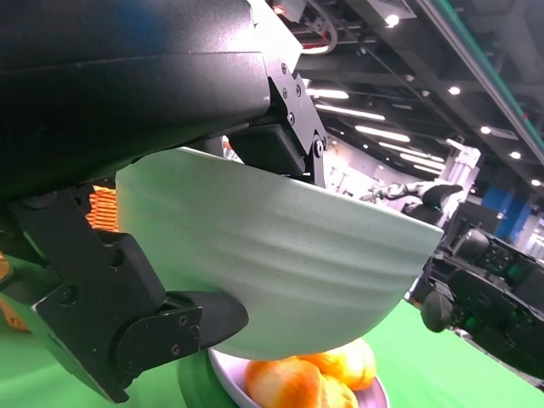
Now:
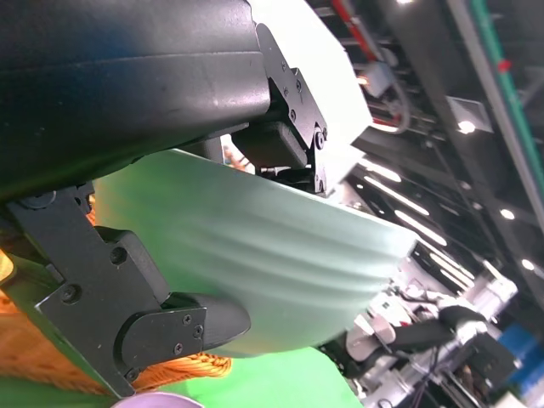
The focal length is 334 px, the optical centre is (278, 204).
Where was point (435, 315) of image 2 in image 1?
[420, 202]
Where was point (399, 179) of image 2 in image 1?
[346, 96]
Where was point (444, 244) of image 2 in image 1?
[408, 140]
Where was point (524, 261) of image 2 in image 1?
[482, 128]
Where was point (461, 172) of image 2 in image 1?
[401, 66]
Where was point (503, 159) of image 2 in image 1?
[435, 39]
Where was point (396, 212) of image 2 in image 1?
[356, 127]
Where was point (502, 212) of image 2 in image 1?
[450, 90]
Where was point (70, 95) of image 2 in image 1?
on the gripper
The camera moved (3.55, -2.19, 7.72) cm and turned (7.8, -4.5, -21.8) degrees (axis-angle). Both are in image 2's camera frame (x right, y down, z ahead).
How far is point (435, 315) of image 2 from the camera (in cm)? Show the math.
Match in image 1: (420, 202)
Lens distortion: small
Corrected for the turn = (420, 202) rotated by (-7.8, 4.5, 21.8) degrees = (436, 309)
Disparity in y = 309 - 315 = -6 px, too small to triangulate
Estimated depth ≈ 226.3 cm
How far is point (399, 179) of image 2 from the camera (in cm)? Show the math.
Match in image 1: (346, 96)
Lens distortion: small
Corrected for the turn = (346, 96) rotated by (-7.8, 4.5, 21.8) degrees = (398, 179)
Disparity in x = 398 - 399 = -1 px, too small to triangulate
Estimated depth ≈ 621.3 cm
